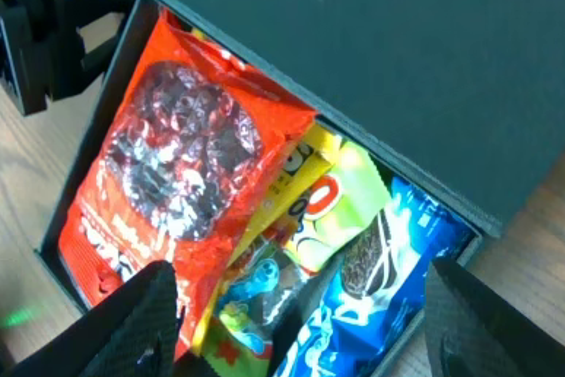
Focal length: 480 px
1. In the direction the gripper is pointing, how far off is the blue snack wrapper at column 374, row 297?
Around 0.094 m.
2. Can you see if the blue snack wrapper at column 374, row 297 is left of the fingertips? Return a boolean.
False
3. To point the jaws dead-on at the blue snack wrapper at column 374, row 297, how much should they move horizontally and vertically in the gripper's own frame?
0.037 m right / 0.094 m down.
